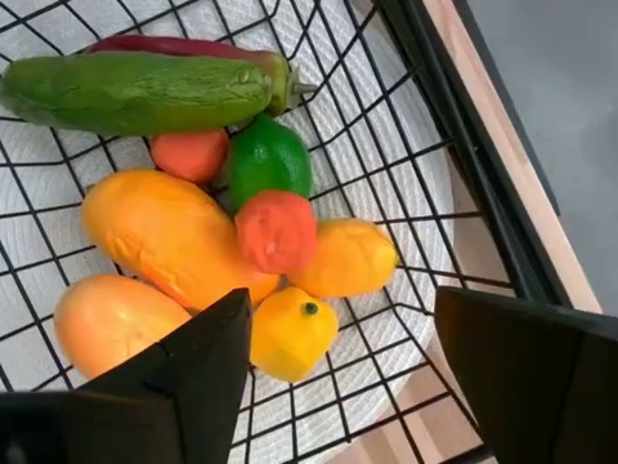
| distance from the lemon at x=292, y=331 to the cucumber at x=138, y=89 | 14.4 cm |
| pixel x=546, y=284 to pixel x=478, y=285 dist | 4.0 cm |
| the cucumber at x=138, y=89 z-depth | 20.6 cm |
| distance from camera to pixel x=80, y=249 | 26.8 cm |
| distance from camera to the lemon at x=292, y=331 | 21.5 cm |
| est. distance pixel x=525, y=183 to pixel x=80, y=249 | 29.0 cm |
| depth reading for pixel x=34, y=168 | 26.5 cm |
